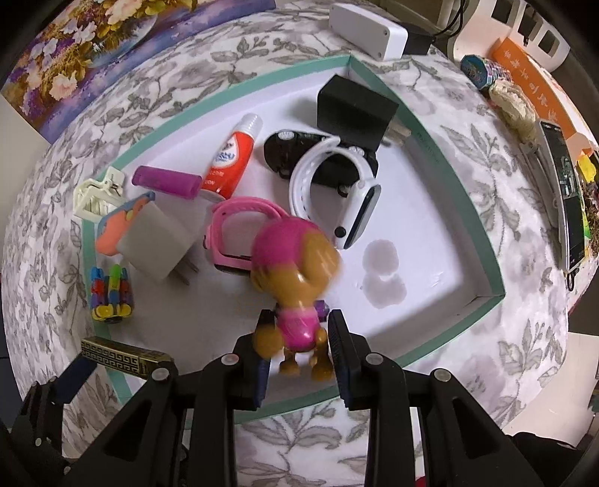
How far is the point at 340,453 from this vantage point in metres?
0.123

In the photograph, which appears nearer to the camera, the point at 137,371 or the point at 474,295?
the point at 137,371

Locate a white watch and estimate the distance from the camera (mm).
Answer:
(330, 187), 150 mm

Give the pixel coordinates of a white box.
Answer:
[367, 29]

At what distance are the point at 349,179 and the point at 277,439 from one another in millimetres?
188

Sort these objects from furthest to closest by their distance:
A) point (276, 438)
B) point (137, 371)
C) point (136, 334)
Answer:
point (136, 334) → point (276, 438) → point (137, 371)

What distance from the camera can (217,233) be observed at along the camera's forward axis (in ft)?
0.469

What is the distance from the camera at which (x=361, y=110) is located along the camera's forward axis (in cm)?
12.1

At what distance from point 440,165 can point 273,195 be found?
120 millimetres

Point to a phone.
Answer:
[565, 195]

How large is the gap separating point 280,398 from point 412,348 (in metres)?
0.092

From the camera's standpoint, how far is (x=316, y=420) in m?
0.131

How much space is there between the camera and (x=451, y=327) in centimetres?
11.6

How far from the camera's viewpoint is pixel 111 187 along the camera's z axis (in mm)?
143

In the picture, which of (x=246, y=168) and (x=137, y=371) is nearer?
(x=137, y=371)

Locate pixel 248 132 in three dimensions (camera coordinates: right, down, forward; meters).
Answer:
(-0.037, -0.091, 0.148)

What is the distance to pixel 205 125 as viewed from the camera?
171 millimetres

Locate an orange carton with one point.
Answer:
(539,78)

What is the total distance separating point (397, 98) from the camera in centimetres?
13.2

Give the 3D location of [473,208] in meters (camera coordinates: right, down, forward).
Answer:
(0.112, -0.032, 0.114)

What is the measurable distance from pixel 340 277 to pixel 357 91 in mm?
127

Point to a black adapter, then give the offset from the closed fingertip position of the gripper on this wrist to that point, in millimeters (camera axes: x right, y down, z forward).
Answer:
[352,112], offset (34, -131, -3)
